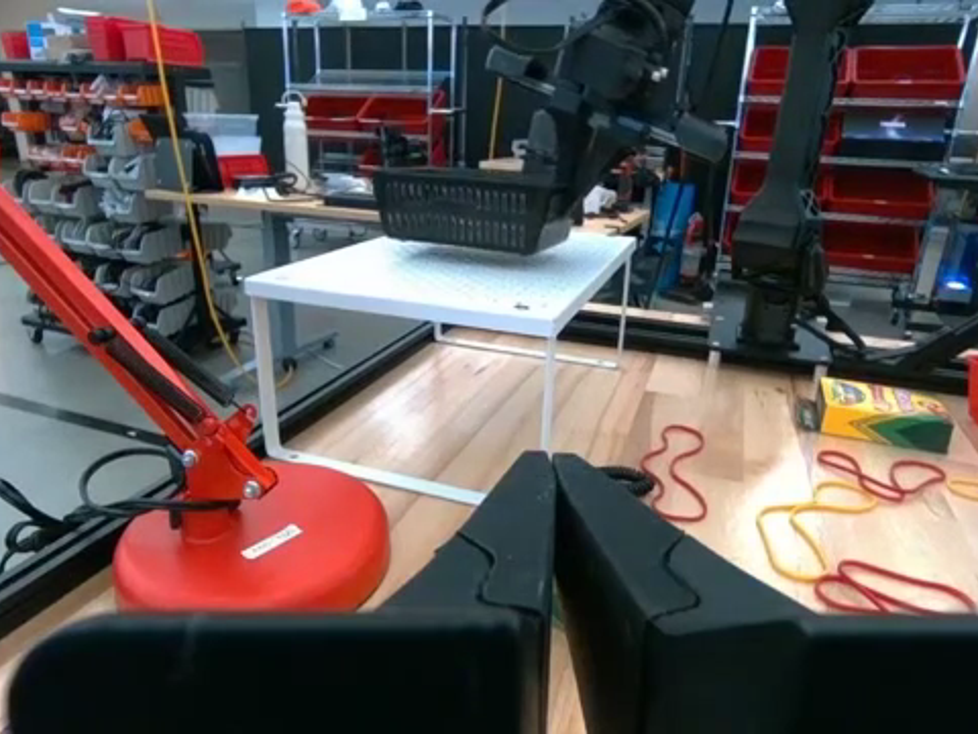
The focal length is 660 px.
Question: Tell me how far the end effector's fingertips are from the basket located at (477, 208).
Answer: Roughly 40.3 cm.

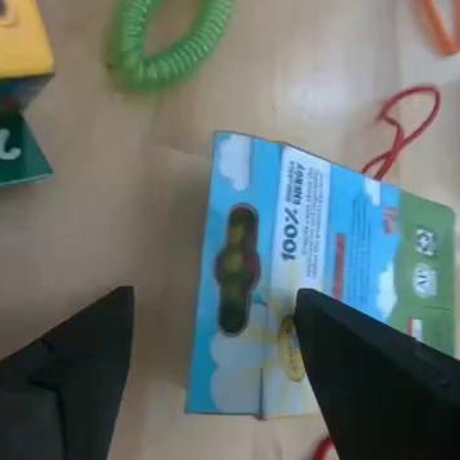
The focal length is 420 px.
Question: Tell me how far the end effector's fingertips are from the mid-table box located at (316, 274).
Answer: Roughly 2.8 cm.

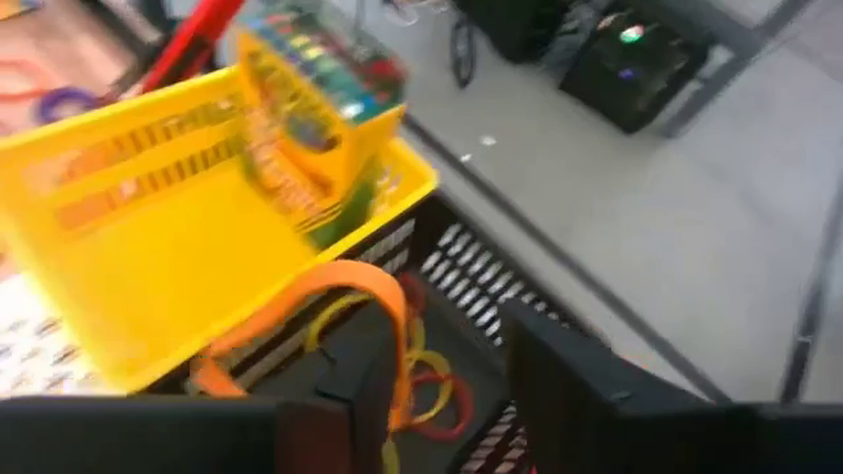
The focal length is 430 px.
Question: Tell me how far the end effector's fingertips are from the black basket located at (462, 275).
Answer: Roughly 11.3 cm.

